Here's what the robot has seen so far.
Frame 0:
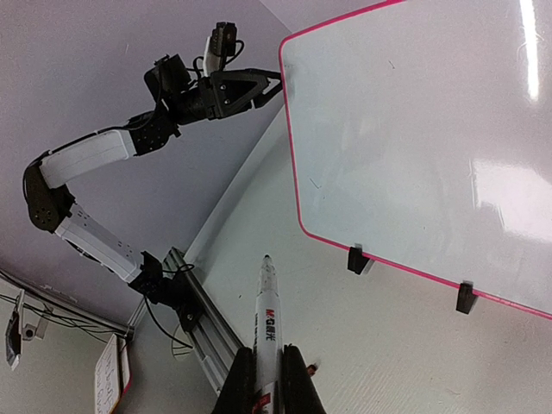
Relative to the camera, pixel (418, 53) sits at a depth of 23 centimetres.
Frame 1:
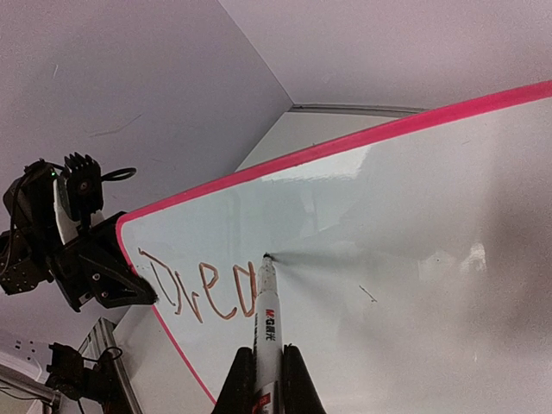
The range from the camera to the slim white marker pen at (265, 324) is 10 centimetres.
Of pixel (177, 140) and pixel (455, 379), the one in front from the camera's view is pixel (455, 379).
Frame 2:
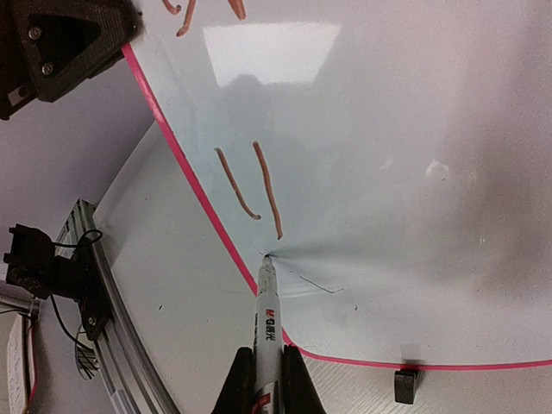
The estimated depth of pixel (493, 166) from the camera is 8 centimetres.
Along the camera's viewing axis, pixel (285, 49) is 9 centimetres out.
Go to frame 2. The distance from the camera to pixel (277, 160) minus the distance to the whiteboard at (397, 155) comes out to 2 centimetres.
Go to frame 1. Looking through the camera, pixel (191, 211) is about 16 centimetres away.
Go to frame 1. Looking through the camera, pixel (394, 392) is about 14 centimetres away.
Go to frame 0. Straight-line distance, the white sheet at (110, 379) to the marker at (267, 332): 90 centimetres.
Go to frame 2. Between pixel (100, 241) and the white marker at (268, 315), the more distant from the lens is pixel (100, 241).
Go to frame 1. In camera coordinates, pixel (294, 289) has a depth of 15 centimetres.
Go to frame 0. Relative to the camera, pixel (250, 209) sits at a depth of 69 centimetres.
